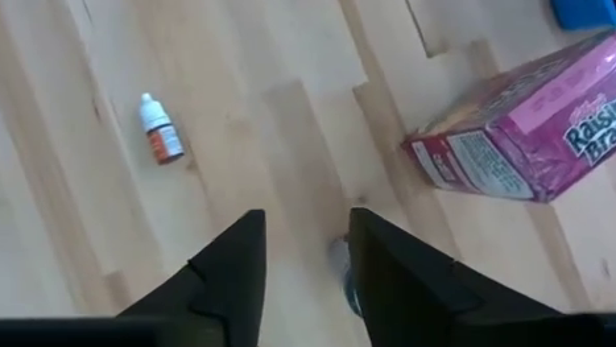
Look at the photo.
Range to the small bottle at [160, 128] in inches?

Roughly 10.8 inches from the viewpoint.

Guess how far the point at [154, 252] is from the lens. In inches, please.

Looks like 11.5 inches.

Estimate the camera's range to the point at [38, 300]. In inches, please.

I'd estimate 11.3 inches.

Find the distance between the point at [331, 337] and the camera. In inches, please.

Somewhere near 11.8 inches.

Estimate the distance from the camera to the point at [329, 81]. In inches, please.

The camera is 11.7 inches from the point at [329, 81].

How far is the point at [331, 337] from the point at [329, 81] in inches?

~6.9 inches

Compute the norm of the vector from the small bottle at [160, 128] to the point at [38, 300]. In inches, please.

Somewhere around 5.9 inches.

